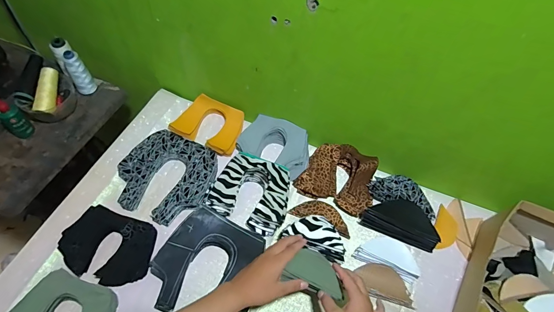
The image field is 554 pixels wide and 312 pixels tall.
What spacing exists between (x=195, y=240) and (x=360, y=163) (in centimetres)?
37.3

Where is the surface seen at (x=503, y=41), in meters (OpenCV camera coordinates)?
(0.298, -0.151, 0.432)

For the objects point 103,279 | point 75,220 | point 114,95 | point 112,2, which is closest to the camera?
point 103,279

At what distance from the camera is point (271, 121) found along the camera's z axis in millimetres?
736

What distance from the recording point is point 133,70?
824 millimetres

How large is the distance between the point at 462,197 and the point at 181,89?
703mm

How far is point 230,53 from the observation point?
65.0 centimetres

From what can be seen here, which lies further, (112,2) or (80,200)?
(112,2)

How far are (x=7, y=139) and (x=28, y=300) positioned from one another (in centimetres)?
39.2

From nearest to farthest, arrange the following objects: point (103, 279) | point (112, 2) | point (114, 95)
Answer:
point (103, 279) < point (112, 2) < point (114, 95)

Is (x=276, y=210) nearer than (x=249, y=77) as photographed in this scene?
Yes

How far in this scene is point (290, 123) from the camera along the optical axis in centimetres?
73.2

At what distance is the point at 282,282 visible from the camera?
19.48 inches

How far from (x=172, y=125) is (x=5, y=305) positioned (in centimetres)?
44.7

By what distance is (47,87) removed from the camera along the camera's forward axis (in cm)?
71.8

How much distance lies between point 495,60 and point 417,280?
403 millimetres

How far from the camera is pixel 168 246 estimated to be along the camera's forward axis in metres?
0.582

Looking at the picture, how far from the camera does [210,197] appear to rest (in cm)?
62.5

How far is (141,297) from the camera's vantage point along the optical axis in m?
0.563

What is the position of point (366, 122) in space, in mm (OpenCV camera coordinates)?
(180, -66, 649)

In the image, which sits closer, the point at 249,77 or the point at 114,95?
the point at 249,77

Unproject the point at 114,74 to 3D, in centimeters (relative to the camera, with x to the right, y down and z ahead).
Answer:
(-44.7, -22.4, 86.4)

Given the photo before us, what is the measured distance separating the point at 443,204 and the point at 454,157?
0.129 m
